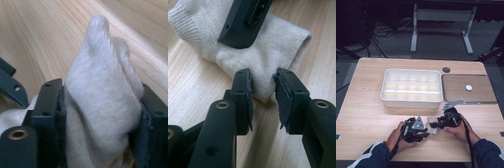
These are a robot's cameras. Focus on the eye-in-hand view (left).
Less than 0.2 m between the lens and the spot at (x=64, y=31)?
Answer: Yes.
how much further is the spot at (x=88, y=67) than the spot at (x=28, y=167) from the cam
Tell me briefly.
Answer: By about 0.030 m.
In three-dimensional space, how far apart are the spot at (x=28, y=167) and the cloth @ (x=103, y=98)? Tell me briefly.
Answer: approx 0.036 m
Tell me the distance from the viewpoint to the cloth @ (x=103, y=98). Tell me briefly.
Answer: I'd estimate 0.078 m.
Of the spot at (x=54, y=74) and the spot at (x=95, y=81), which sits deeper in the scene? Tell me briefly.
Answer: The spot at (x=54, y=74), it's more distant.
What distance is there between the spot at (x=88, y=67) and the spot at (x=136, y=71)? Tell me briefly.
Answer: It's about 0.051 m.
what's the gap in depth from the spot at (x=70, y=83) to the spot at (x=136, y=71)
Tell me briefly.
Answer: The spot at (x=136, y=71) sits 0.039 m further back.
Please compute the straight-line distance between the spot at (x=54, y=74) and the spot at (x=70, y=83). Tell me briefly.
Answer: ~0.060 m
